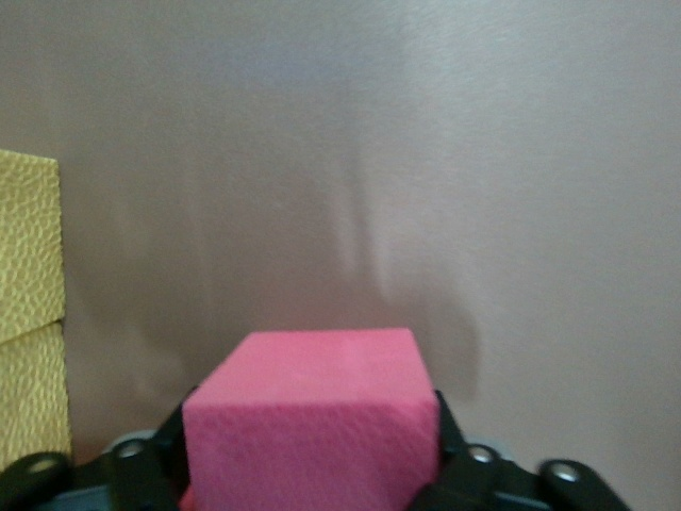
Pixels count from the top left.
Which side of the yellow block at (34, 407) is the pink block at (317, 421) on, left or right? Right.
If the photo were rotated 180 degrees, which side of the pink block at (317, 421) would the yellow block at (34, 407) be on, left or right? Right.
